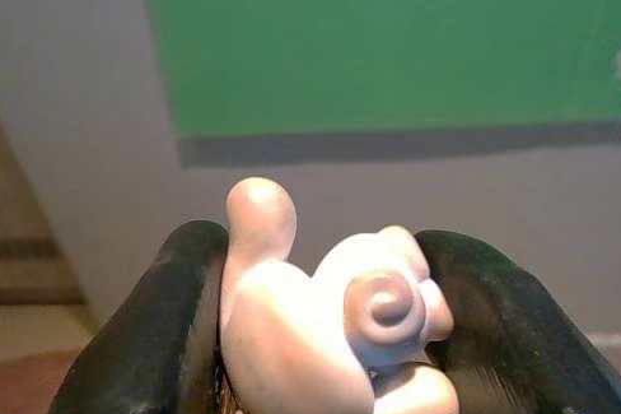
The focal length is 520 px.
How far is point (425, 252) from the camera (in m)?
0.091
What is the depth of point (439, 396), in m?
0.078
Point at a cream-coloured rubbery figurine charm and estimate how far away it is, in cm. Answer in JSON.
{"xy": [321, 348], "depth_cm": 6.8}
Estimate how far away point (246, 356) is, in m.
0.071
